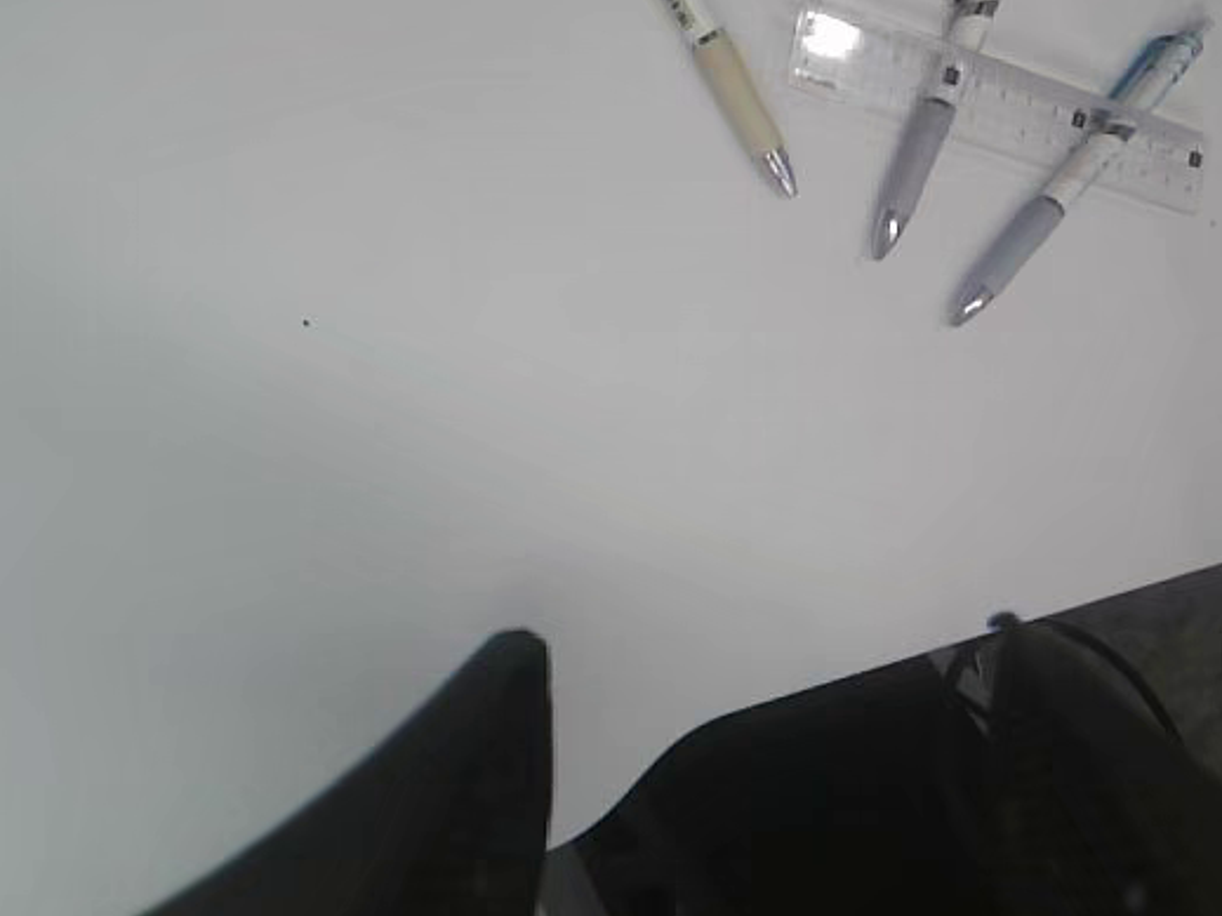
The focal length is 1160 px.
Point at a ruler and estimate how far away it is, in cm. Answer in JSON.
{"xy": [853, 57], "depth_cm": 37.6}
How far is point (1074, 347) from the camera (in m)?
0.414
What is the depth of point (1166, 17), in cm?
42.0
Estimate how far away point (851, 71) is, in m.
0.376
